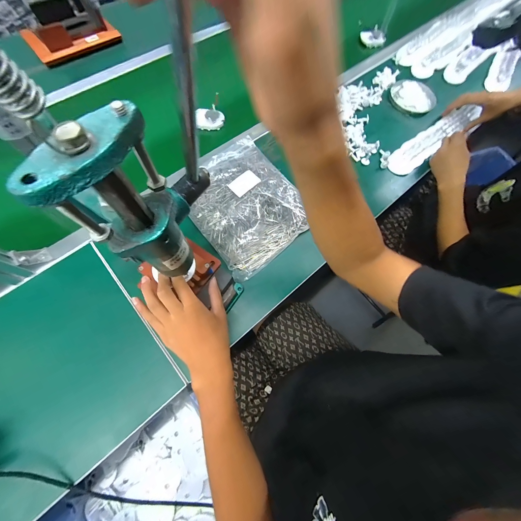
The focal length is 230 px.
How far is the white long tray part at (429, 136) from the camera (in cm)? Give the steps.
Opposite edges: (391, 173), (475, 105)
True span ≈ 29.0 cm
Span in pixels = √((475 - 391)² + (173 - 105)²) = 108 px
Depth = focal length · true span / span in pixels = 230 · 29.0 / 108 = 61.8 cm
